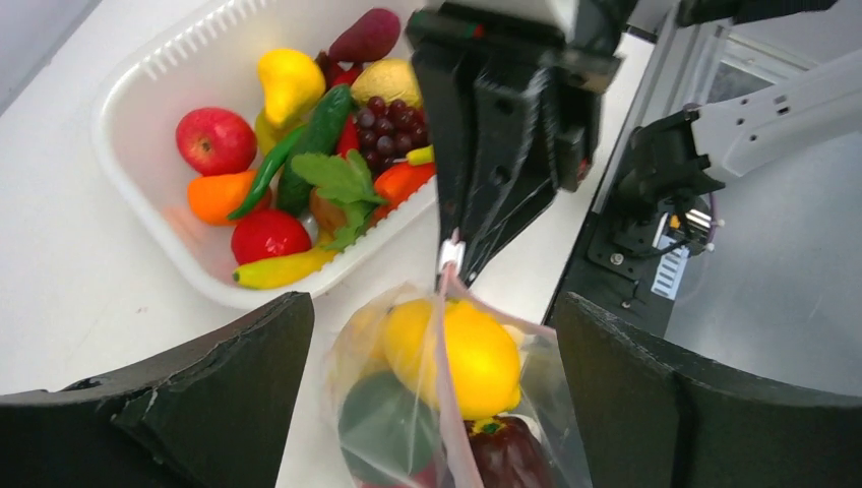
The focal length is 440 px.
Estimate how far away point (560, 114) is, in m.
0.184
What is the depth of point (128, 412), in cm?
6.2
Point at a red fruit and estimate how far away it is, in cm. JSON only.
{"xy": [217, 141], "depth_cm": 45.0}
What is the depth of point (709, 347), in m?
0.513
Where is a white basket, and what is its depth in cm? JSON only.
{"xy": [189, 71], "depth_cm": 43.3}
